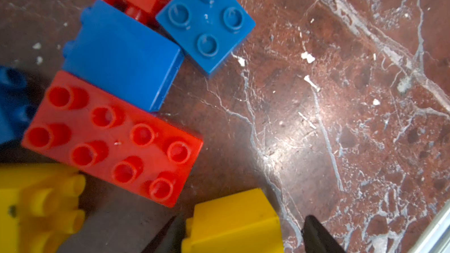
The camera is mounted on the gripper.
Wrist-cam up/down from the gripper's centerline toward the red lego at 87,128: Up
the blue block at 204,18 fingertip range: 9 centimeters
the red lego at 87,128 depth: 8 centimeters
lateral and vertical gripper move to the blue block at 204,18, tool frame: Left: 2 centimeters, up: 9 centimeters
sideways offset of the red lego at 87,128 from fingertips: Left: 6 centimeters
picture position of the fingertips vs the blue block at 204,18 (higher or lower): Lower
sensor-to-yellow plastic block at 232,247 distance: 8 centimeters
